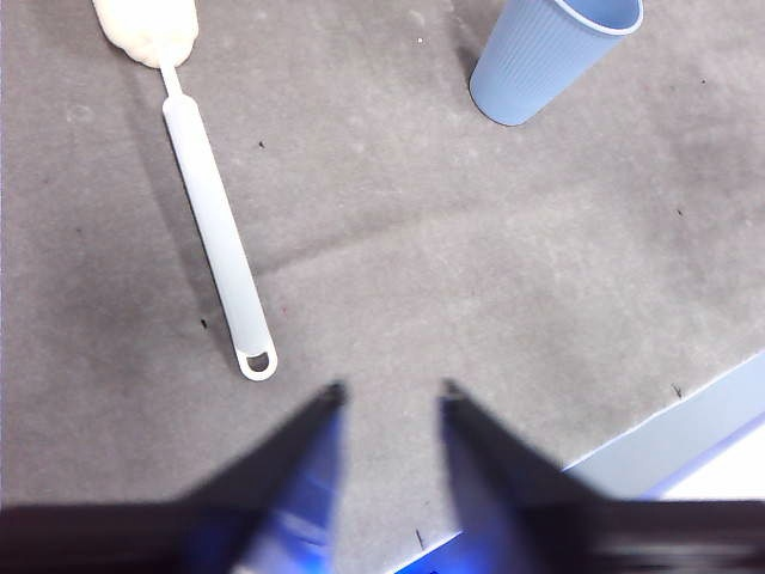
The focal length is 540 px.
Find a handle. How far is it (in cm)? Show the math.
Pixel: (254, 346)
Edge pixels: (175, 91), (263, 379)
Span in pixels = sqrt((263 - 175)^2 + (379 - 91)^2) = 301 px
Actual span ≈ 17.0 cm
Depth = focal length * actual span / span in pixels = 540 * 17.0 / 301 = 30.5 cm
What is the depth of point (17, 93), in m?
0.30
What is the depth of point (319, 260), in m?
0.32
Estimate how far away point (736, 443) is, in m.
0.38
